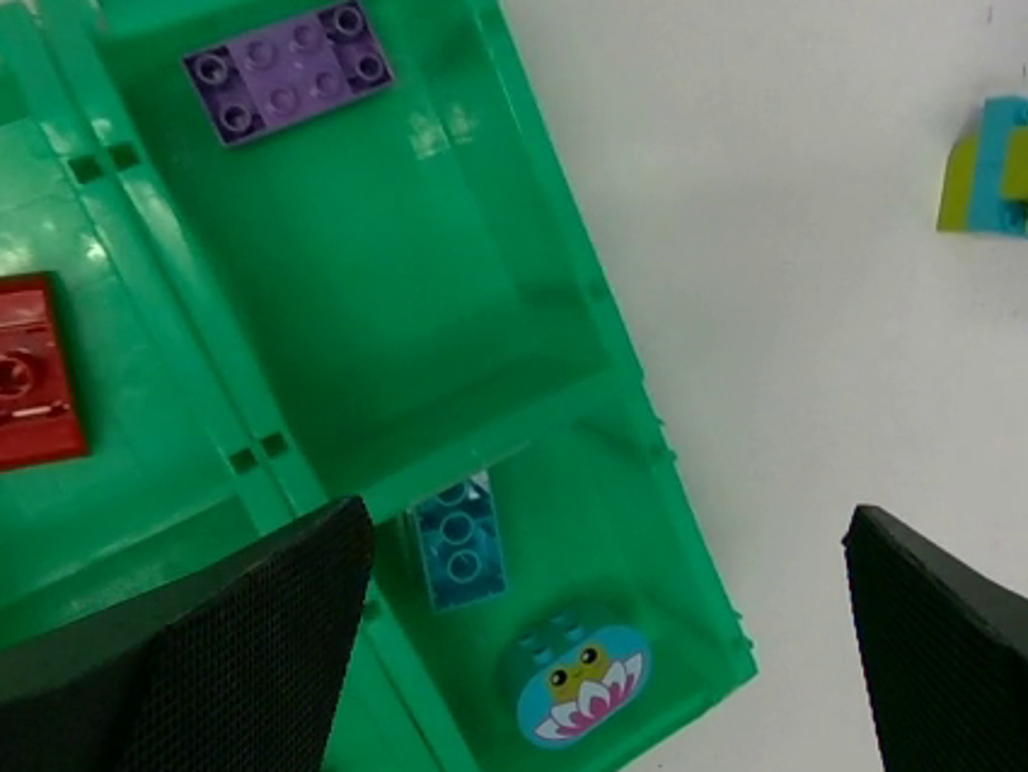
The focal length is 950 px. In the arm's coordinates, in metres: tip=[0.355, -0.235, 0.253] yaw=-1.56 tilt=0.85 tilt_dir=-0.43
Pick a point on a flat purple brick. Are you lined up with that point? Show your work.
Flat purple brick: pixel (296, 64)
Going straight down, the gripper lands at: (361, 372)
Offset right in the picture ≈ -0.023 m
Offset up in the picture ≈ 0.107 m
Picture right, in the arm's axes = (cos(yaw), sin(yaw)) = (cos(-1.56), sin(-1.56)) = (0.011, -1.000)
Picture up, in the arm's axes = (-sin(yaw), cos(yaw)) = (1.000, 0.011)
Move = offset right × picture right + offset up × picture up = -0.023 × (0.011, -1.000) + 0.107 × (1.000, 0.011) = (0.107, 0.024) m
Goal = tip + move = (0.355, -0.235) + (0.107, 0.024) = (0.462, -0.211) m
Distance to move = √(0.107² + 0.024²) = 0.110 m
Lined up (within 0.02 m)? 0.110 ≥ 0.02, so no
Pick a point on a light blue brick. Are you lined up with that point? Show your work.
Light blue brick: pixel (460, 543)
Going straight down, the gripper lands at: (361, 372)
Offset right in the picture ≈ 0.033 m
Offset up in the picture ≈ -0.066 m
Picture right, in the arm's axes = (cos(yaw), sin(yaw)) = (cos(-1.56), sin(-1.56)) = (0.011, -1.000)
Picture up, in the arm's axes = (-sin(yaw), cos(yaw)) = (1.000, 0.011)
Move = offset right × picture right + offset up × picture up = 0.033 × (0.011, -1.000) + (-0.066) × (1.000, 0.011) = (-0.066, -0.034) m
Goal = tip + move = (0.355, -0.235) + (-0.066, -0.034) = (0.289, -0.269) m
Distance to move = √((-0.066)² + (-0.034)²) = 0.074 m
Lined up (within 0.02 m)? 0.074 ≥ 0.02, so no
